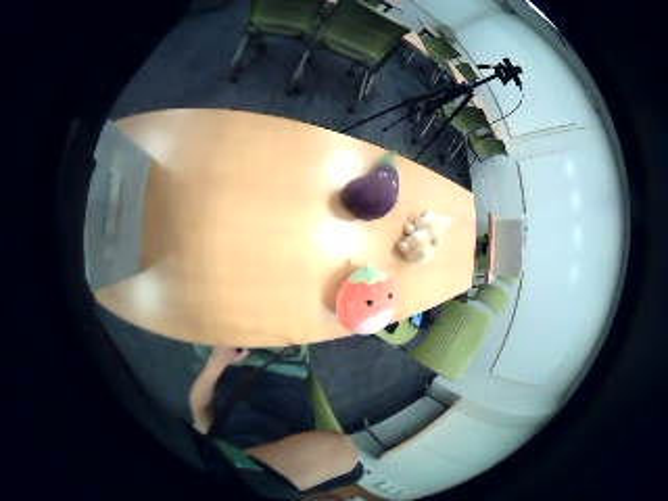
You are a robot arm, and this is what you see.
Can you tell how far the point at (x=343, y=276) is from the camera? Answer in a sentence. The point at (x=343, y=276) has a depth from the camera of 32.2 centimeters.
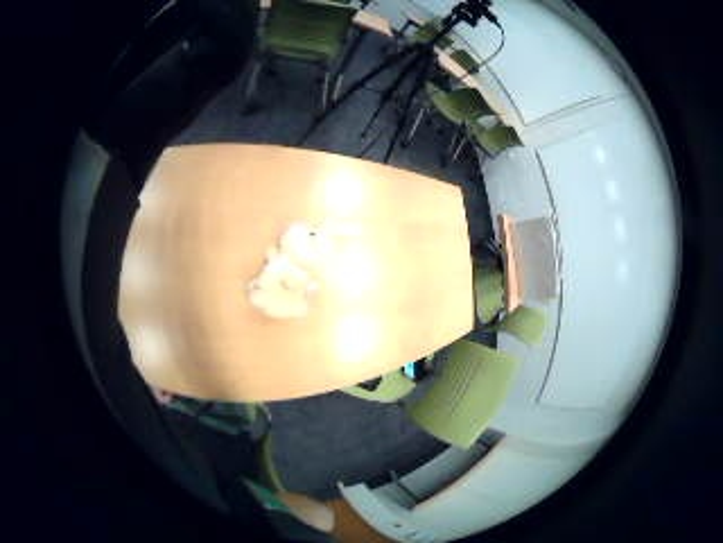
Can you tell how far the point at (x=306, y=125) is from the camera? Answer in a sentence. The point at (x=306, y=125) has a depth from the camera of 95.6 centimeters.
